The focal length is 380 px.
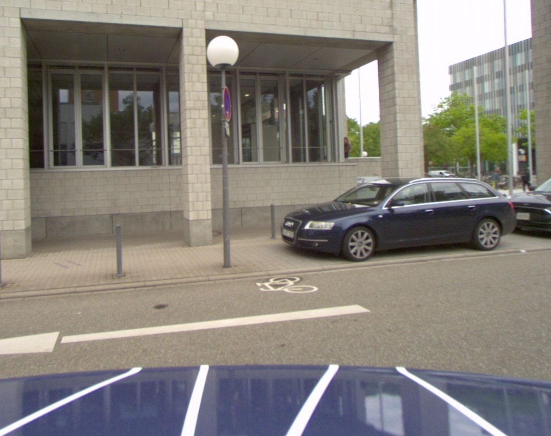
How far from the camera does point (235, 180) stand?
11189 mm

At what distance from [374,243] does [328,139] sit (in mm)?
6453

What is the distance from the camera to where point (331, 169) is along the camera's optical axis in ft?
40.9

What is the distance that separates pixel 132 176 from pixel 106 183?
0.72m

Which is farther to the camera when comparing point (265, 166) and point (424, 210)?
point (265, 166)

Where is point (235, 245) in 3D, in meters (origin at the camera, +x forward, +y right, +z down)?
(9.09, -1.02, 0.64)

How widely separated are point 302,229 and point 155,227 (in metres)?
4.84

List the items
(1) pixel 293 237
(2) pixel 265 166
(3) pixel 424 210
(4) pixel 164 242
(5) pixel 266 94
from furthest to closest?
(5) pixel 266 94, (2) pixel 265 166, (4) pixel 164 242, (3) pixel 424 210, (1) pixel 293 237

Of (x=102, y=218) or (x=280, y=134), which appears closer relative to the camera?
(x=102, y=218)

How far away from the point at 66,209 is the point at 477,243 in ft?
30.7

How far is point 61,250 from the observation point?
8341 mm

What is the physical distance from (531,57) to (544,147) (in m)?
2.71

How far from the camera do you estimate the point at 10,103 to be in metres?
6.38

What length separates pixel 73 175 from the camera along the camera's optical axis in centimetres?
928

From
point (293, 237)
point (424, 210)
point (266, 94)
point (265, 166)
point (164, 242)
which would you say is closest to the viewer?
point (293, 237)

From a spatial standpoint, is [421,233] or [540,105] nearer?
[421,233]

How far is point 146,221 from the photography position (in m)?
10.2

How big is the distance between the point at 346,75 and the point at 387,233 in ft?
22.7

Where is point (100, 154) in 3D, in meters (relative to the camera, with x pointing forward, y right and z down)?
(10.06, -5.02, -1.77)

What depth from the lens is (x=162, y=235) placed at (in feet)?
34.2

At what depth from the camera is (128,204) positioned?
996 cm

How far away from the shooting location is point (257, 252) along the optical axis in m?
8.46

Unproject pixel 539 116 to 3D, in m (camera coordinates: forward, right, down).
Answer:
(12.67, 7.58, -3.07)
